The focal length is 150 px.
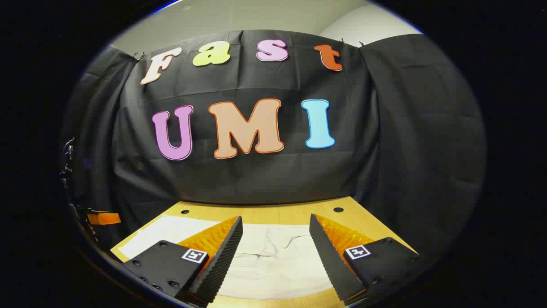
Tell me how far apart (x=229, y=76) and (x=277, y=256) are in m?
0.97

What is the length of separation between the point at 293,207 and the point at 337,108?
0.69 metres

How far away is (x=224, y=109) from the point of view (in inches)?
27.00

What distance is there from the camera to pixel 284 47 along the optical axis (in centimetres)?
73.2

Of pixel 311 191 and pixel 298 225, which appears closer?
pixel 298 225

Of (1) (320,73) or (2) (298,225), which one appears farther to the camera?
(1) (320,73)

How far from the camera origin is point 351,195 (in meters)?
0.82

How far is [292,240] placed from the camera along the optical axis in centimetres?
44.3

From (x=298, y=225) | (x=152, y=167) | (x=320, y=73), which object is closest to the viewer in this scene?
(x=298, y=225)

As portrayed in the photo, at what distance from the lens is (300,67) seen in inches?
29.28

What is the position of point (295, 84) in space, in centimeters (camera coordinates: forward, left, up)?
(74.4, -12.7, 45.8)

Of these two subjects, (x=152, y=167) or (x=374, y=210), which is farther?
(x=374, y=210)

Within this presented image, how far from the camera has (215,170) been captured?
726 millimetres

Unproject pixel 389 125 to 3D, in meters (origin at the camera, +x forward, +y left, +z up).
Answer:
(0.704, -0.755, 0.214)

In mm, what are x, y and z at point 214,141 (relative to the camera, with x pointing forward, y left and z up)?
(700, 302, 74)

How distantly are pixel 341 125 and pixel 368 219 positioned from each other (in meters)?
0.59

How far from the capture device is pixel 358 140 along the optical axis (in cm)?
78.4

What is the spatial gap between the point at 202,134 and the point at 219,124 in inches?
4.27

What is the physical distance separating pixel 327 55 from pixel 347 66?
17.3cm

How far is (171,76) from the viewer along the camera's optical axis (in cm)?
57.9

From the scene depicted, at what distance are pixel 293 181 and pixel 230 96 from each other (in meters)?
0.62

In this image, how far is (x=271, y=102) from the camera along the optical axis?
0.72 meters

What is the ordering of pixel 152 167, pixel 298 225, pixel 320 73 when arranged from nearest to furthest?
pixel 298 225
pixel 152 167
pixel 320 73
